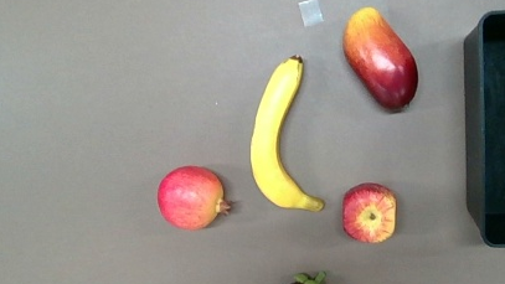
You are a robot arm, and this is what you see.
Q1. If a sheet were pulled sideways across the picture so it covered the banana before the red-yellow mango-like fruit at pixel (380, 56), which side would it come from, right or left? Format: JSON
A1. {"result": "left"}

Q2. If the banana were nudged slightly to the right in the image, would the gap between it and the red-yellow mango-like fruit at pixel (380, 56) in the photo shrink? Format: JSON
A2. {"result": "yes"}

Q3. Which of the red-yellow mango-like fruit at pixel (380, 56) or the banana sits with a smaller gap to the image's upper border? Format: JSON
A3. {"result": "the red-yellow mango-like fruit"}

Q4. If the screen darkens row by row starting at the bottom, which of the banana or the red-yellow mango-like fruit at pixel (380, 56) goes dark first? Format: JSON
A4. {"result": "the banana"}

